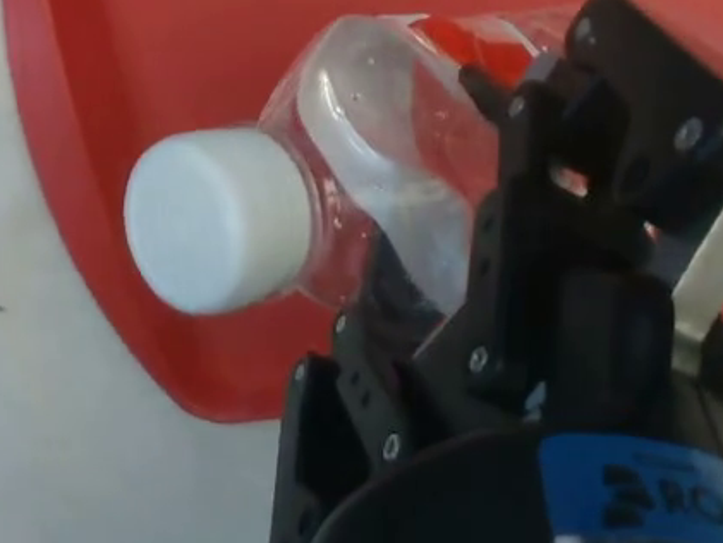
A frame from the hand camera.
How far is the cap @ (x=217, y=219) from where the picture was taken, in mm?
236 mm
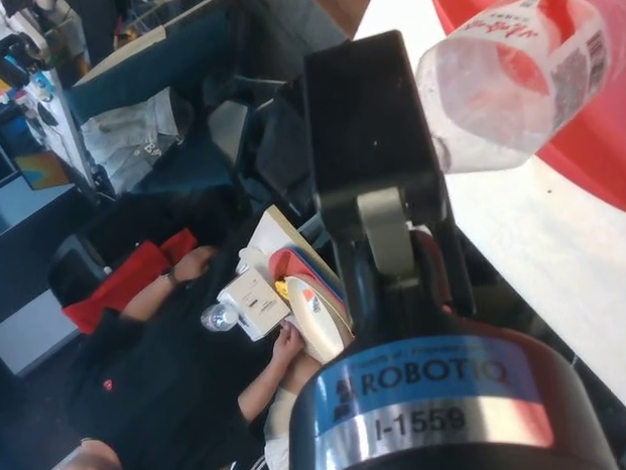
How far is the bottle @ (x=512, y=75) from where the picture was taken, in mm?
275 mm
